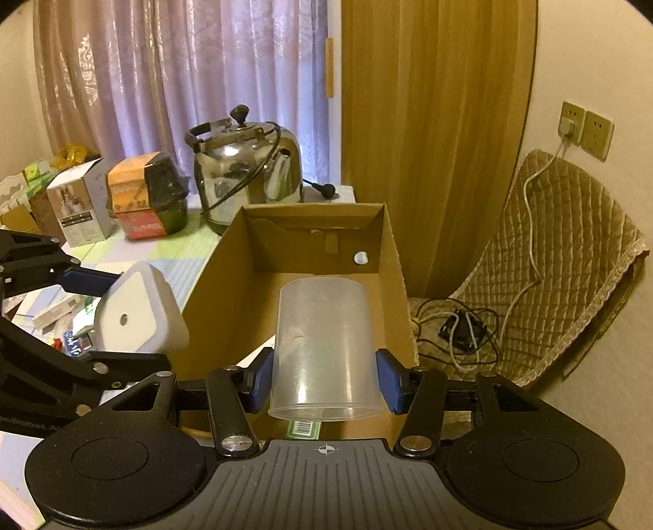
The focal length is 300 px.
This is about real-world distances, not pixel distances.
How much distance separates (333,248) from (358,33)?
0.500 meters

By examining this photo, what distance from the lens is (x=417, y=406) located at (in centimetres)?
7.1

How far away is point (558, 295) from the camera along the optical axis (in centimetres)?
49.0

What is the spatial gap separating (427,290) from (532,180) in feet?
1.805

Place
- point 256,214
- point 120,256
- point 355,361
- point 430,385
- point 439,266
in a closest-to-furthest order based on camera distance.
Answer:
point 430,385 < point 355,361 < point 256,214 < point 120,256 < point 439,266

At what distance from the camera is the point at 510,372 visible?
621 millimetres

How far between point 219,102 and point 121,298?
5.095ft

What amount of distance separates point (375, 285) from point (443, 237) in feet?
1.680

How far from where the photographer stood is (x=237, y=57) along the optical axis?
115.5 cm

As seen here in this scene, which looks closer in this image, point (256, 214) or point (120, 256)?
point (256, 214)

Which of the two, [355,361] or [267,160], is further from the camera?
[267,160]

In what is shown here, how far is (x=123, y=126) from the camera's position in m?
1.260

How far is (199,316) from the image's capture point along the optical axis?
30.5 centimetres

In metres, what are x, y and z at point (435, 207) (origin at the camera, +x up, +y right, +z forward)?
(0.211, 0.310, 0.810)

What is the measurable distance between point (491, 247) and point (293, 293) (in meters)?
0.791

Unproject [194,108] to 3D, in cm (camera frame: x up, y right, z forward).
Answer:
(91.2, -69.1, 130.4)

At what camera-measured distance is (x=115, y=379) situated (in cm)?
11.5

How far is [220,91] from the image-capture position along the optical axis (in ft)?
4.193

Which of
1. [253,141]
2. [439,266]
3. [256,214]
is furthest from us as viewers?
[439,266]

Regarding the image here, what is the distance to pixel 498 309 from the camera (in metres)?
0.717

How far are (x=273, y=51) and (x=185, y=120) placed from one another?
58.8 centimetres

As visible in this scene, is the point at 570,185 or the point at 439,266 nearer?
the point at 570,185

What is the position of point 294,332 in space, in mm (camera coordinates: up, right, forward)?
(-22, -14, 133)
